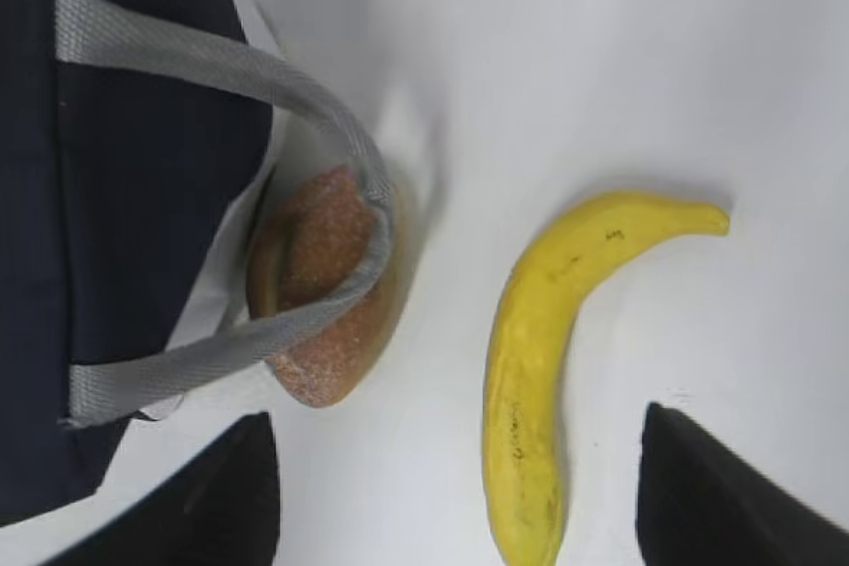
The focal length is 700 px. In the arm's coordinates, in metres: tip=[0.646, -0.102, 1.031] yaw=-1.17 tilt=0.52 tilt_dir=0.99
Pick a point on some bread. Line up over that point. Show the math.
Bread: at (342, 352)
Where the gripper would land: (593, 361)
Gap right in the image: about -0.107 m
Gap up in the image: about 0.007 m
Image right, in the arm's axes = (cos(yaw), sin(yaw)) = (cos(-1.17), sin(-1.17)) = (0.390, -0.921)
Image up, in the arm's axes = (-sin(yaw), cos(yaw)) = (0.921, 0.390)
Move = gap right * image right + gap up * image up = -0.107 * (0.390, -0.921) + 0.007 * (0.921, 0.390) = (-0.035, 0.101) m
Goal = tip + move = (0.646, -0.102) + (-0.035, 0.101) = (0.611, -0.001) m
Length of the move = sqrt((-0.035)^2 + 0.101^2) = 0.107 m
Lined up already (within 0.02 m)? 0.107 >= 0.02, so no
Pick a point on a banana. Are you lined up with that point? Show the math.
Banana: at (539, 385)
Where the gripper would land: (593, 361)
Gap right in the image: about -0.020 m
Gap up in the image: about -0.009 m
Image right, in the arm's axes = (cos(yaw), sin(yaw)) = (cos(-1.17), sin(-1.17)) = (0.390, -0.921)
Image up, in the arm's axes = (-sin(yaw), cos(yaw)) = (0.921, 0.390)
Move = gap right * image right + gap up * image up = -0.020 * (0.390, -0.921) + (-0.009) * (0.921, 0.390) = (-0.016, 0.015) m
Goal = tip + move = (0.646, -0.102) + (-0.016, 0.015) = (0.630, -0.087) m
Length of the move = sqrt((-0.016)^2 + 0.015^2) = 0.022 m
Lined up (within 0.02 m)? 0.022 >= 0.02, so no
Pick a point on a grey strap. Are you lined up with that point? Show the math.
Grey strap: at (217, 348)
Where the gripper would land: (593, 361)
Gap right in the image: about -0.118 m
Gap up in the image: about 0.013 m
Image right, in the arm's axes = (cos(yaw), sin(yaw)) = (cos(-1.17), sin(-1.17)) = (0.390, -0.921)
Image up, in the arm's axes = (-sin(yaw), cos(yaw)) = (0.921, 0.390)
Move = gap right * image right + gap up * image up = -0.118 * (0.390, -0.921) + 0.013 * (0.921, 0.390) = (-0.034, 0.114) m
Goal = tip + move = (0.646, -0.102) + (-0.034, 0.114) = (0.612, 0.012) m
Length of the move = sqrt((-0.034)^2 + 0.114^2) = 0.119 m
Lined up (within 0.02 m)? 0.119 >= 0.02, so no
